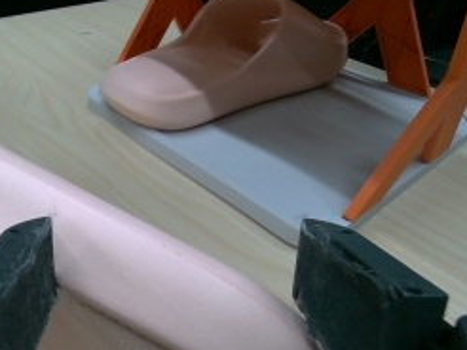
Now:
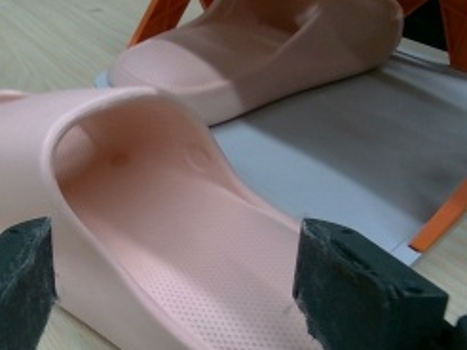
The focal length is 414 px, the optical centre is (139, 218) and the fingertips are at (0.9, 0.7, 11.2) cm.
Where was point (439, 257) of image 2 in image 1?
[368, 228]
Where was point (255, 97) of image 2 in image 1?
[223, 105]
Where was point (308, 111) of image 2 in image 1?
[268, 117]
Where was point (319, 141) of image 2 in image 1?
[276, 141]
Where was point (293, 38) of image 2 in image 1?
[254, 57]
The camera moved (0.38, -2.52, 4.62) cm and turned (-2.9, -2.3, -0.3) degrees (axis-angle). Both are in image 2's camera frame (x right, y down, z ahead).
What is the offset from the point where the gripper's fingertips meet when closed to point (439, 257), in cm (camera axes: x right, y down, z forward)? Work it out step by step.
Same point in image 1: (368, 228)
Lens distortion: small
Without the rotation = (368, 228) rotated by (2.9, 2.3, 0.3) degrees = (390, 208)
Shift in x = 390 - 439 = -49 px
Pixels from centre = 390 - 139 = 251 px
Depth = (focal length * move right - pixels from centre * move ahead) / shift = (414 * 0.38 - 251 * 4.62) / (-49) = (157.32 - 1159.62) / (-49) = -1002.3 / (-49) = 20.5 cm
Right of the camera = (x - centre x) * depth / focal length = (439 - 139) * 20.5 / 414 = 14.9 cm
Down from the camera = (y - centre y) * depth / focal length = (257 - 218) * 20.5 / 414 = 1.9 cm
From the fingertips = (right, down, depth) - fingertips = (14.9, 1.9, 20.5) - (0.9, 0.7, 11.2) = (14.0, 1.2, 9.3) cm
Would closing now pinch that exact spot? no
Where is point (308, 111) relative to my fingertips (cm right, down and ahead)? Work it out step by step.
Same point in image 1: (268, 117)
Lens distortion: small
Without the rotation = (268, 117) rotated by (2.9, 2.3, 0.3) degrees = (289, 94)
Shift in x = 289 - 308 = -19 px
Pixels from centre = 289 - 139 = 150 px
Depth = (focal length * move right - pixels from centre * move ahead) / shift = (414 * 0.38 - 150 * 4.62) / (-19) = (157.32 - 693) / (-19) = -535.68 / (-19) = 28.2 cm
Right of the camera = (x - centre x) * depth / focal length = (308 - 139) * 28.2 / 414 = 11.5 cm
Down from the camera = (y - centre y) * depth / focal length = (111 - 218) * 28.2 / 414 = -7.3 cm
From the fingertips = (right, down, depth) - fingertips = (11.5, -7.3, 28.2) - (0.9, 0.7, 11.2) = (10.6, -8.0, 17.0) cm
Would closing now pinch that exact spot? no
